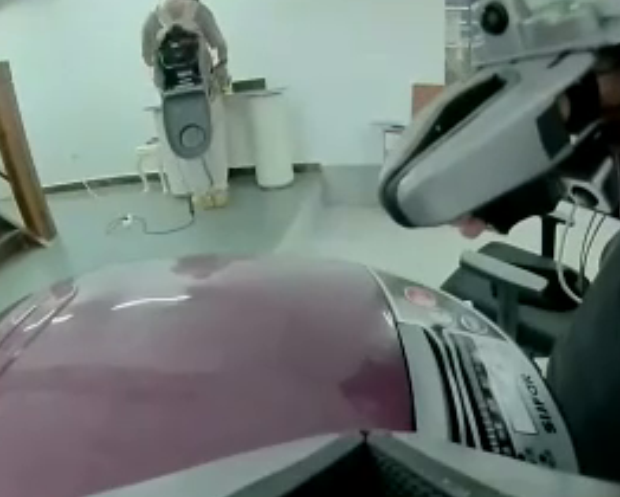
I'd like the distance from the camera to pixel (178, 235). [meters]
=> It's roughly 2.214 m from the lens.
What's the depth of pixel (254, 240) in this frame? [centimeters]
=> It's 203.5 cm away.
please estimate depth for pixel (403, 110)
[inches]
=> Somewhere near 109.1 in.
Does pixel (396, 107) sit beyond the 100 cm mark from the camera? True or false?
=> true
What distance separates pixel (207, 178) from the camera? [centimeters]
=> Roughly 252.3 cm from the viewpoint.
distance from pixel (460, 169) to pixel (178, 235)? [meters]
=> Around 2.266 m, point to point.
